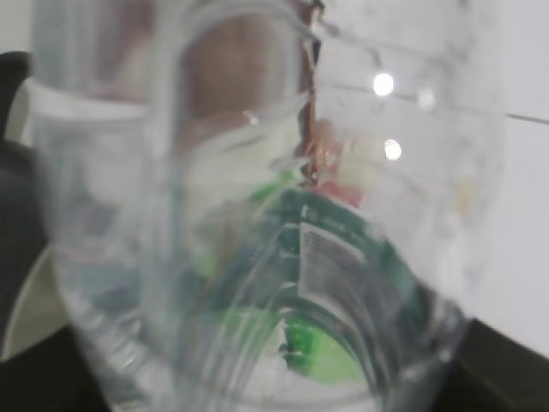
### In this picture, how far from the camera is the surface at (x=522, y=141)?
Approximately 32.3 centimetres.

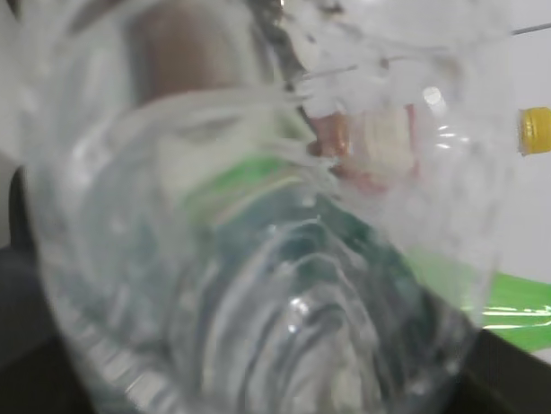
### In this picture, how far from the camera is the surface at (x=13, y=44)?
Approximately 18.8 centimetres.

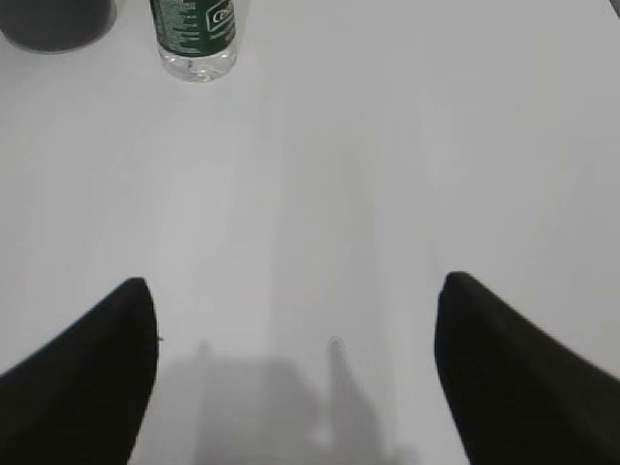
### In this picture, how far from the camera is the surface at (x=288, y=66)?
Approximately 40.9 centimetres.

